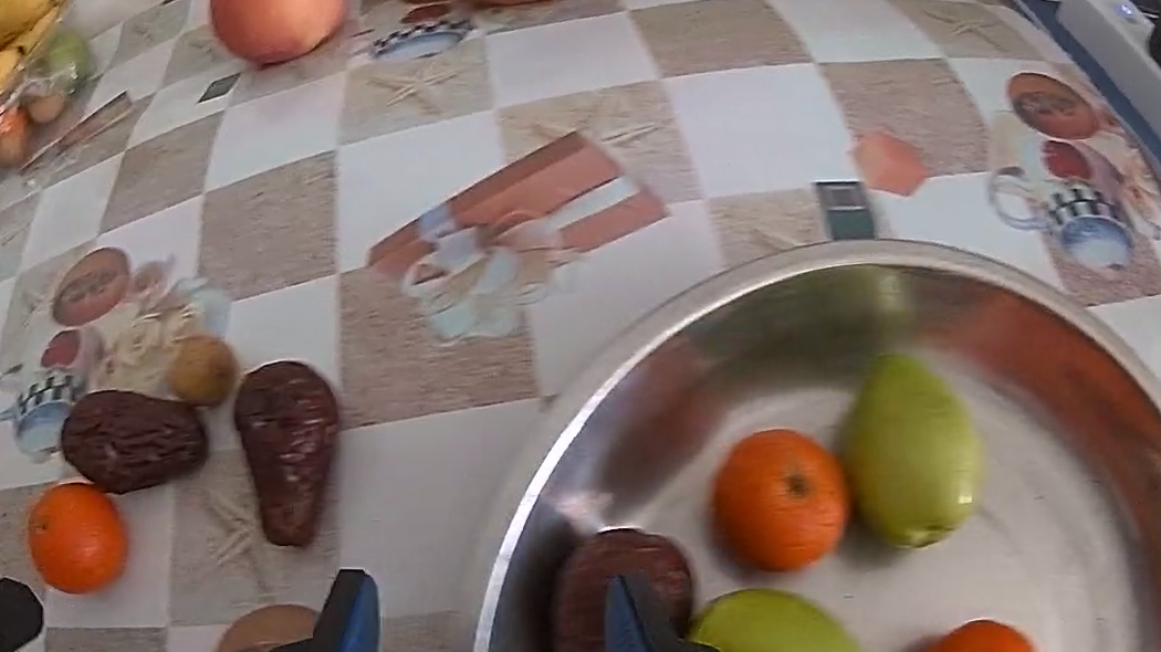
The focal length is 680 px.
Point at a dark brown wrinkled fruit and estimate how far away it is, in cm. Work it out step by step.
Pixel: (283, 410)
Edge pixels: (273, 364), (316, 530)
Size in the image = sqrt((316 - 273)^2 + (530 - 364)^2) = 171 px
Actual size ≈ 5.1 cm
Distance from the camera = focal length * actual size / size in the image = 680 * 5.1 / 171 = 20.3 cm
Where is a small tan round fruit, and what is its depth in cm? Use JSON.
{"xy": [204, 370], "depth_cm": 21.8}
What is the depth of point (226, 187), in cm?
27.0
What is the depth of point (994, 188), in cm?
19.1
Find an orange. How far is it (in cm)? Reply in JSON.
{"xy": [781, 501], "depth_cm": 15.1}
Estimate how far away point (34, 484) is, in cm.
24.1
